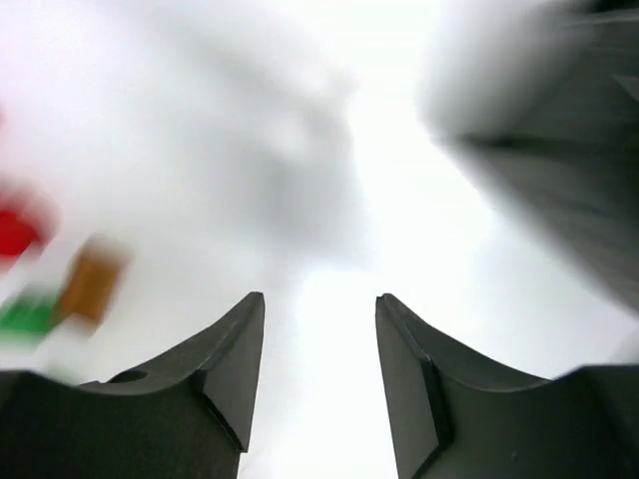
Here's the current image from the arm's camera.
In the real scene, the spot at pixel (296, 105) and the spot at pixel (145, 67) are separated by 10 cm, point to point.
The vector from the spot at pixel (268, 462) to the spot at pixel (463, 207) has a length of 28 cm.
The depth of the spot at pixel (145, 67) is 26 cm.
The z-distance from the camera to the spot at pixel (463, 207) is 29 cm.
